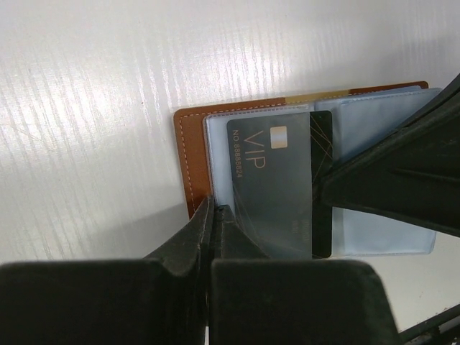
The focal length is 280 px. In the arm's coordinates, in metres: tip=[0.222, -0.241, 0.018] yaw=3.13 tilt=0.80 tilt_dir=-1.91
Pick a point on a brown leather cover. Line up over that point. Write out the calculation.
Brown leather cover: at (189, 118)
Spot straight below the gripper: (216, 208)
Gap right in the image: about -0.015 m
Gap up in the image: about 0.048 m
Image right, in the arm's axes = (cos(yaw), sin(yaw)) = (cos(3.13), sin(3.13)) = (-1.000, 0.012)
Image up, in the arm's axes = (-sin(yaw), cos(yaw)) = (-0.012, -1.000)
Move = gap right * image right + gap up * image up = -0.015 * (-1.000, 0.012) + 0.048 * (-0.012, -1.000) = (0.014, -0.048) m
Goal = tip + move = (0.222, -0.241) + (0.014, -0.048) = (0.236, -0.289) m
Distance to move = sqrt(0.014^2 + (-0.048)^2) = 0.050 m
Lined up before moving (within 0.02 m)? 0.050 >= 0.02, so no
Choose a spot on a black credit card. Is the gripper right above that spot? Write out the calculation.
Black credit card: at (269, 146)
Spot straight below the gripper: (216, 208)
Gap right in the image: about 0.026 m
Gap up in the image: about 0.034 m
Image right, in the arm's axes = (cos(yaw), sin(yaw)) = (cos(3.13), sin(3.13)) = (-1.000, 0.012)
Image up, in the arm's axes = (-sin(yaw), cos(yaw)) = (-0.012, -1.000)
Move = gap right * image right + gap up * image up = 0.026 * (-1.000, 0.012) + 0.034 * (-0.012, -1.000) = (-0.026, -0.034) m
Goal = tip + move = (0.222, -0.241) + (-0.026, -0.034) = (0.196, -0.275) m
Distance to move = sqrt((-0.026)^2 + (-0.034)^2) = 0.043 m
Lined up (within 0.02 m)? 0.043 >= 0.02, so no
